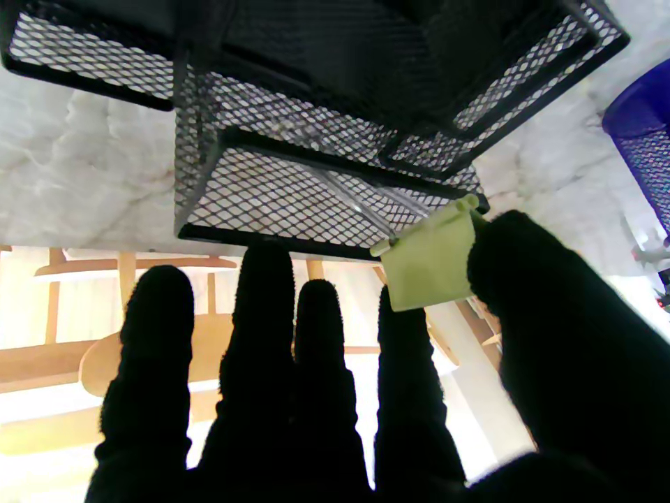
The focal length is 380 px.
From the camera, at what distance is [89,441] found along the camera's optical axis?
0.768 feet

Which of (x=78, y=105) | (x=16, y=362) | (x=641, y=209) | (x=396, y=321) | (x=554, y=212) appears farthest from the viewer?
(x=641, y=209)

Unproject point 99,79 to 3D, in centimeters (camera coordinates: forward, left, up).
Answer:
(13.3, 8.3, 6.1)

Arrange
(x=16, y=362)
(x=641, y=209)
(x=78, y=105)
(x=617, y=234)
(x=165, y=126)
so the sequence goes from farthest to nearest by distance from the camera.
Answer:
(x=617, y=234)
(x=641, y=209)
(x=16, y=362)
(x=165, y=126)
(x=78, y=105)

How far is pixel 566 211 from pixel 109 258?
45.2cm

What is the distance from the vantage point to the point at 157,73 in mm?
153

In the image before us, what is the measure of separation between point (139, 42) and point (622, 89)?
27.9cm

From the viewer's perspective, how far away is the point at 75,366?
25.9cm

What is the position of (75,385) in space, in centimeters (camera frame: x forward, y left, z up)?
(25.1, 17.5, -9.0)

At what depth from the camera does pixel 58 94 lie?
176 millimetres

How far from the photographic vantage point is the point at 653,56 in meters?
0.221

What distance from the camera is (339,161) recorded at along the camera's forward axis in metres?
0.102

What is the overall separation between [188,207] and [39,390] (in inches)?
8.80

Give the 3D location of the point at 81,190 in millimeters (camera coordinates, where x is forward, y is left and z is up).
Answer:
(242, 163, 39)

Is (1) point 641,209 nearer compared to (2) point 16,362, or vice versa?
(2) point 16,362

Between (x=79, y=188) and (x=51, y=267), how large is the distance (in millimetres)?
100

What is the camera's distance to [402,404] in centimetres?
11.4

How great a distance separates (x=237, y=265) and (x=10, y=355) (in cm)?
17.8

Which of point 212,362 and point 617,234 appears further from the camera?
point 617,234

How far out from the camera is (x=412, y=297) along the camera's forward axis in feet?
0.389

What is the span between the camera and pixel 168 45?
158 millimetres

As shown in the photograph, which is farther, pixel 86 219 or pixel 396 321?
pixel 86 219

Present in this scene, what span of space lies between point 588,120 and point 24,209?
38.9 centimetres
